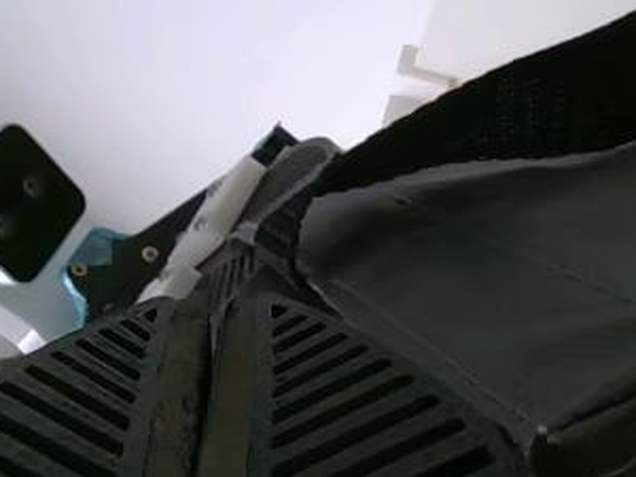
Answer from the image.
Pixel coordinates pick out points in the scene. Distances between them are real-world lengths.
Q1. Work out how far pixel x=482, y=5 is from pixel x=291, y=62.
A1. 0.75 metres

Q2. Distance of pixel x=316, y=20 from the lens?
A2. 1.32 metres

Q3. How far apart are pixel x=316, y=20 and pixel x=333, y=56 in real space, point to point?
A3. 0.09 metres

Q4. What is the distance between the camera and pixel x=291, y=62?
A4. 1.45 metres

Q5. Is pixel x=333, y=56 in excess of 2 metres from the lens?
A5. no

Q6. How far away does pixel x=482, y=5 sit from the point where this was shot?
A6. 0.74 metres

